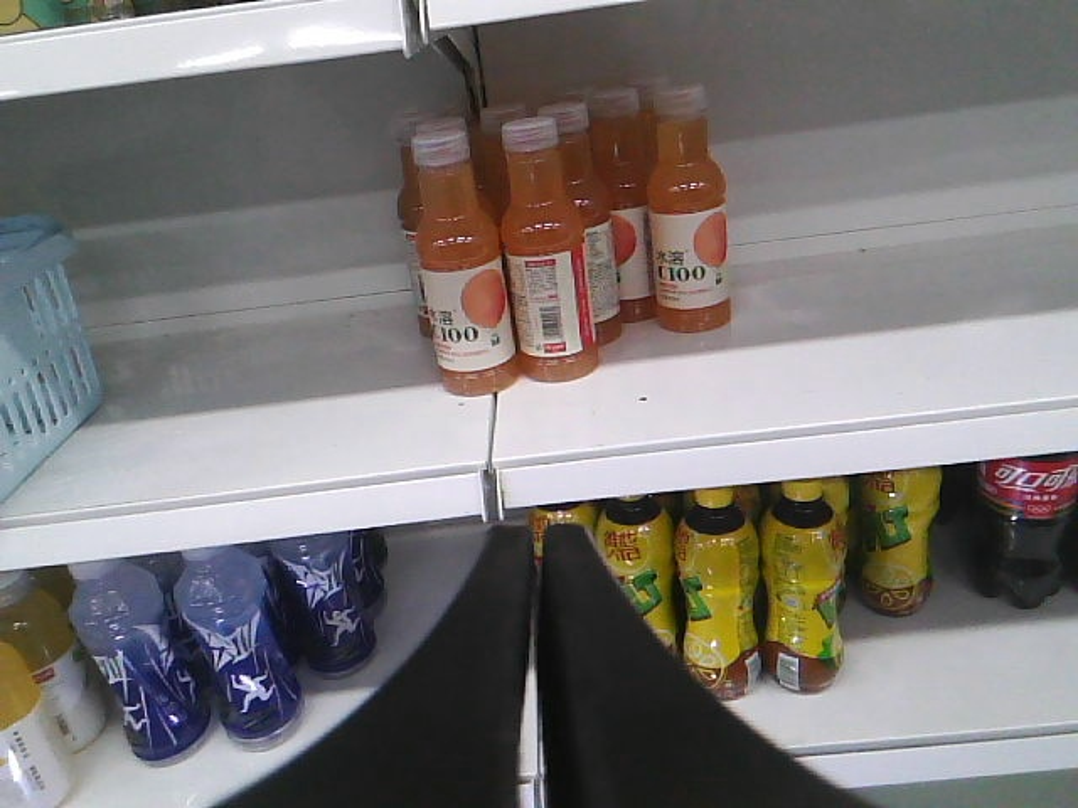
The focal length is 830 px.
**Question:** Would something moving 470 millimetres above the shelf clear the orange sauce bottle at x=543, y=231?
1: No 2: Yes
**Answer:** 2: Yes

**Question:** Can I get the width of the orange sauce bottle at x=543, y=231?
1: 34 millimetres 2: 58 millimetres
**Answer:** 2: 58 millimetres

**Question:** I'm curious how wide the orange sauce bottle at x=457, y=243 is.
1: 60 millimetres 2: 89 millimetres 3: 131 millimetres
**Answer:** 1: 60 millimetres

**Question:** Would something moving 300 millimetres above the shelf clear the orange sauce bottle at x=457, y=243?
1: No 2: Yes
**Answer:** 2: Yes

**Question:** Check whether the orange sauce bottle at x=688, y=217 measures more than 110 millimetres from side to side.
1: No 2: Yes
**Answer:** 1: No

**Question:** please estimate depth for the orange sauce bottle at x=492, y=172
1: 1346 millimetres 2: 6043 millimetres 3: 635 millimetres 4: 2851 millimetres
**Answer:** 3: 635 millimetres

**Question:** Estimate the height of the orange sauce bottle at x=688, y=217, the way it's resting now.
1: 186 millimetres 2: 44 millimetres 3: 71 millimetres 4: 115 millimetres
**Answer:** 1: 186 millimetres

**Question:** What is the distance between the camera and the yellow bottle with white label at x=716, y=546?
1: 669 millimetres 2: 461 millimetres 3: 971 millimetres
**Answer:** 1: 669 millimetres

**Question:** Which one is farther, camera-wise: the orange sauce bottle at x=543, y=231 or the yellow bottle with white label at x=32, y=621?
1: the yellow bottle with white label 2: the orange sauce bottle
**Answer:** 1: the yellow bottle with white label

